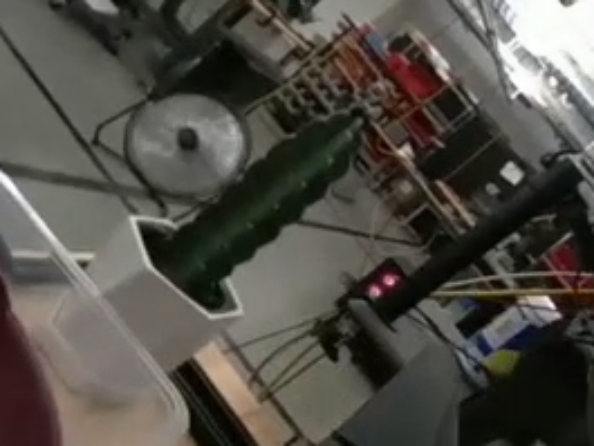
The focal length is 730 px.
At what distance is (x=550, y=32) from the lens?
386.0 centimetres

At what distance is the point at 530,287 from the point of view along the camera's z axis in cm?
122.9

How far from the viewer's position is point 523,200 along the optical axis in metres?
1.072

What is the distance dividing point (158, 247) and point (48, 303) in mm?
157

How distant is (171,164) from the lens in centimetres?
281.4

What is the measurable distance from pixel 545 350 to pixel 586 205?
50.5cm

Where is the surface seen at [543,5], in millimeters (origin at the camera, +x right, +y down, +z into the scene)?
(1345, -1205, 3853)

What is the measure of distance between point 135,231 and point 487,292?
0.690m

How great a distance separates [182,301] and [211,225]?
7.7 cm

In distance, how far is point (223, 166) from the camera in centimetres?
289.5

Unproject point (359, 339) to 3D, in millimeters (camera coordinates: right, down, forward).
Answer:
(90, 165, 1035)

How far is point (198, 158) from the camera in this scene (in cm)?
289.6

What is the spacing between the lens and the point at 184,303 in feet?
2.152

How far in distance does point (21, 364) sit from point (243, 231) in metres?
0.244

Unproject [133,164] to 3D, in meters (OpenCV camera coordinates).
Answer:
(-0.550, -0.201, 2.751)

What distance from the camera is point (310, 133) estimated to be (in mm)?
683

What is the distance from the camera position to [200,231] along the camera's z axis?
693 millimetres

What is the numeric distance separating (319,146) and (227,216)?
104 millimetres
